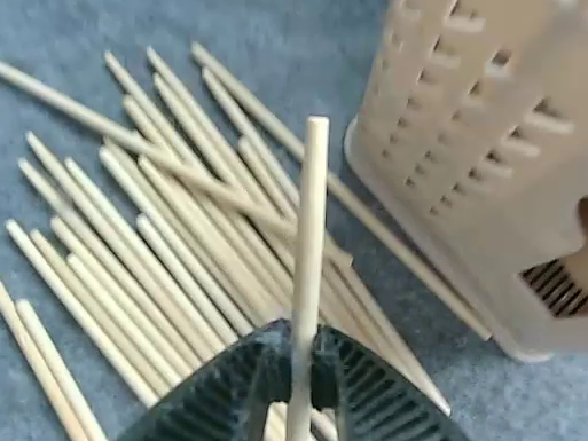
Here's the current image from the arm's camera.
> Who's farther from the camera here, the basket @ (506, 179) or the single chopstick @ (312, 236)?
The basket
> Depth ordering question: the spot at (394, 20) in front of the spot at (99, 167) relative to the camera?
Yes
> How far off is the single chopstick @ (312, 236) from the spot at (99, 167)?
Around 6.4 in
> Report the depth value at the spot at (329, 260).
Around 9.3 in
> is the camera less than 4.5 in away from the spot at (296, 64)
No
> For the log: distance between the basket @ (506, 179) and the spot at (296, 64)?
Around 5.6 in
